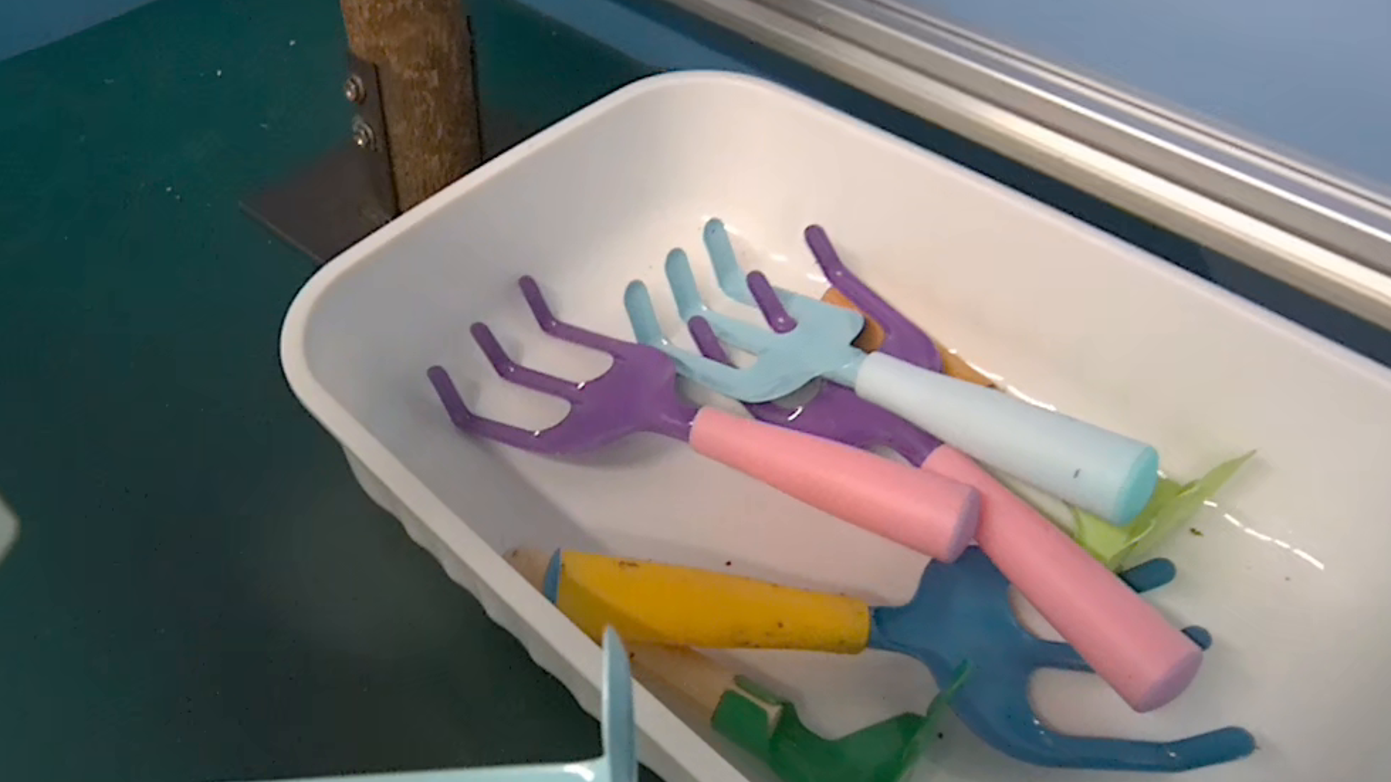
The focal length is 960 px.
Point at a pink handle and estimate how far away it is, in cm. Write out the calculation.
Position in the image: (920, 510)
Edge pixels: (695, 417), (972, 530)
Span in pixels = √((972 − 695)² + (530 − 417)²) = 299 px
Actual span ≈ 10.7 cm
Distance = focal length × actual span ÷ span in pixels = 960 × 10.7 ÷ 299 = 34.4 cm
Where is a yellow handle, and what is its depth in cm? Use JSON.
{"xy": [664, 605], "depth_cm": 31.0}
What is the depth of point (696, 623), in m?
0.308
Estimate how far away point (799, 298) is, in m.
0.419
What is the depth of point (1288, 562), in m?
0.328
